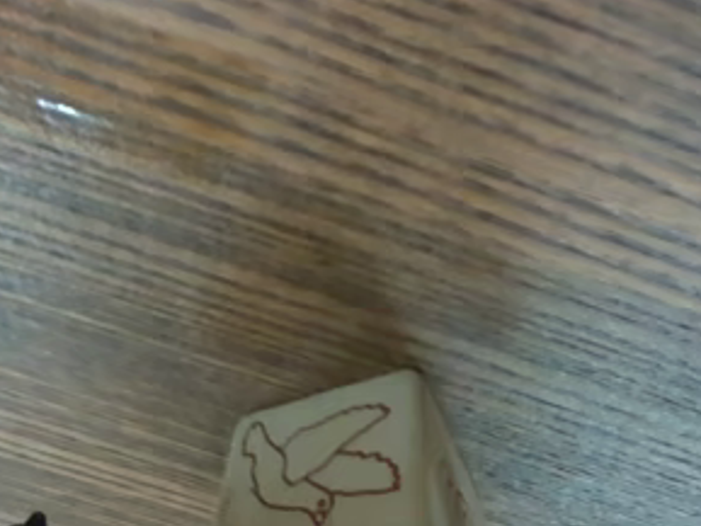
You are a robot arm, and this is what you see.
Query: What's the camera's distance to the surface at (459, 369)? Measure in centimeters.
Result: ~11.2 centimeters
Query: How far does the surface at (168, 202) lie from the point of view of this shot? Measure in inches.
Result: ~4.0 inches
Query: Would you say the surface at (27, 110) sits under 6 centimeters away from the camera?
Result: no
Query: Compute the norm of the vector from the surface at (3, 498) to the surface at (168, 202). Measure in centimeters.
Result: ~6.8 centimeters
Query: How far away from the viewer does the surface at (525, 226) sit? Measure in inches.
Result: ~3.9 inches
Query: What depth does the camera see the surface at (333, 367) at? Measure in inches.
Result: ~4.5 inches
